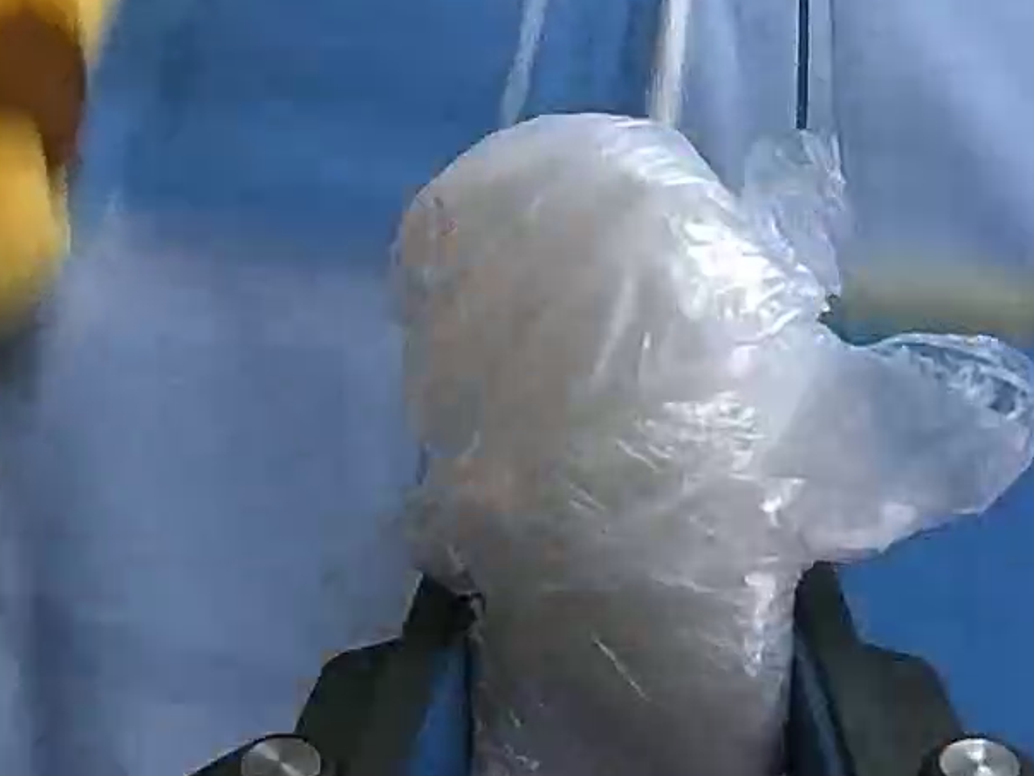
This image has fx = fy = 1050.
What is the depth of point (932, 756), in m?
0.07
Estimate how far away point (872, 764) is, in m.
0.07
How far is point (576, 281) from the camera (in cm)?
8.9
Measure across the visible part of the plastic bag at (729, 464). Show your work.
Physical size ≈ 6.1 cm
Endpoints: (668, 128), (782, 754)
Size in pixels = √((782 - 668)² + (754 - 128)²) = 636 px
